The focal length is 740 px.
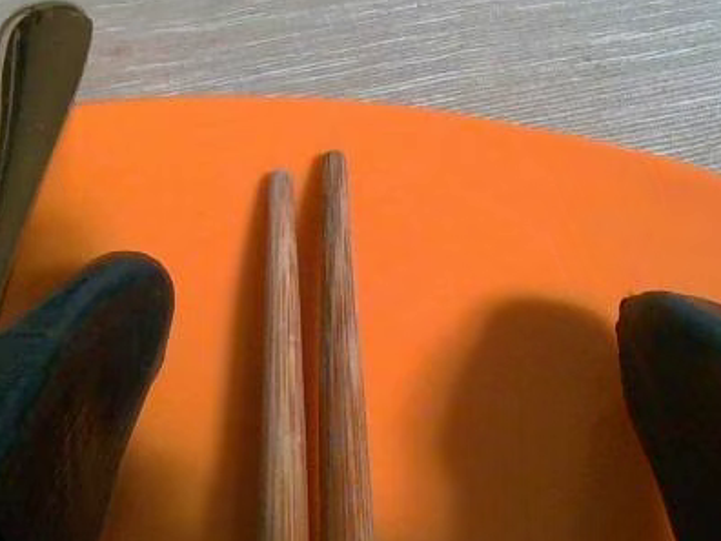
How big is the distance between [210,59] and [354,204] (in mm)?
67

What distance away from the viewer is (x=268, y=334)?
4.37 inches

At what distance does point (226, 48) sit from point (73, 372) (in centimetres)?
12.0

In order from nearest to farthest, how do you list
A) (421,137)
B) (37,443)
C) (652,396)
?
(37,443) → (652,396) → (421,137)

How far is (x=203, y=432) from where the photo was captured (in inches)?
4.18

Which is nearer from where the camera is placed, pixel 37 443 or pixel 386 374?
pixel 37 443

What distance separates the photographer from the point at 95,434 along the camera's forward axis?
0.08 m

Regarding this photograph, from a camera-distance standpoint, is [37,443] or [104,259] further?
[104,259]

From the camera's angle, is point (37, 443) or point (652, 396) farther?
point (652, 396)

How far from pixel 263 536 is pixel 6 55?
11.5 centimetres

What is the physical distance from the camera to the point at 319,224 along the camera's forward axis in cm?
12.6

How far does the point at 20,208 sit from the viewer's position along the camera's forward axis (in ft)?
0.41

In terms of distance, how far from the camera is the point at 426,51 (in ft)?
0.56

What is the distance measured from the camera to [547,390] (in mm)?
111

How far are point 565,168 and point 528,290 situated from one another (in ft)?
0.09

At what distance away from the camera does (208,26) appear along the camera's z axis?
179 mm

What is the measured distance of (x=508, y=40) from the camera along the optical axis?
174 millimetres

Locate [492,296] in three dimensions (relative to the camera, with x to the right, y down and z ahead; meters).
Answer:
(0.021, 0.004, 0.120)

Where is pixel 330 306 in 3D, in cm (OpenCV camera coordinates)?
(-0.5, 0.6, 11.2)

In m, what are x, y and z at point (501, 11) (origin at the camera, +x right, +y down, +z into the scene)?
(0.035, -0.064, 0.181)

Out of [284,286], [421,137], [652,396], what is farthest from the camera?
[421,137]

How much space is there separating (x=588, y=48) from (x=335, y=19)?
0.06 metres

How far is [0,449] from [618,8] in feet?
0.57
